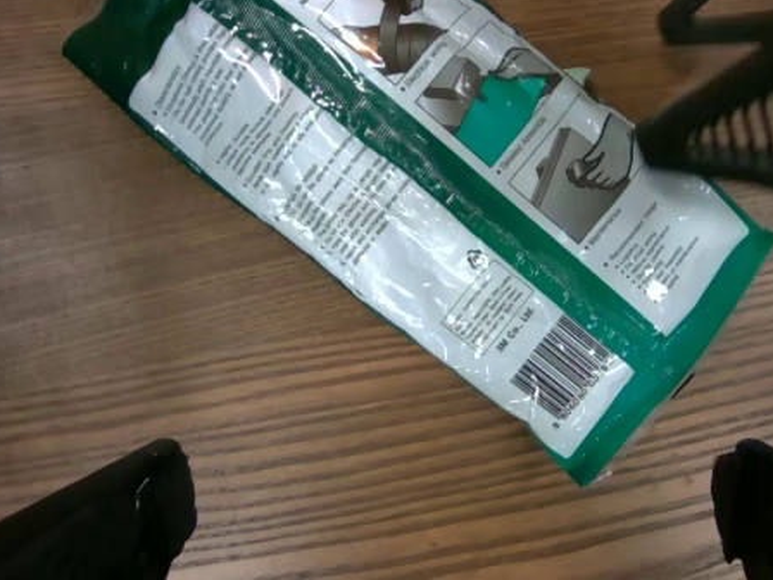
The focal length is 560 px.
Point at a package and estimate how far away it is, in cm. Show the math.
Location: (328, 78)
Opposite edges: (324, 267), (515, 31)
Apparent size = sqrt((515 - 324)^2 + (267 - 31)^2) = 304 px
Real size: about 12.2 cm
Depth = focal length * real size / apparent size = 560 * 12.2 / 304 = 22.5 cm
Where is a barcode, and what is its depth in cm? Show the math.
Location: (570, 361)
Opposite edges: (536, 401), (589, 337)
Apparent size = sqrt((589 - 536)^2 + (401 - 337)^2) = 83 px
Real size: about 3.4 cm
Depth = focal length * real size / apparent size = 560 * 3.4 / 83 = 22.9 cm
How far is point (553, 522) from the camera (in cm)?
26.2
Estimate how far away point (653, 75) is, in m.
0.280
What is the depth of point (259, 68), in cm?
21.5
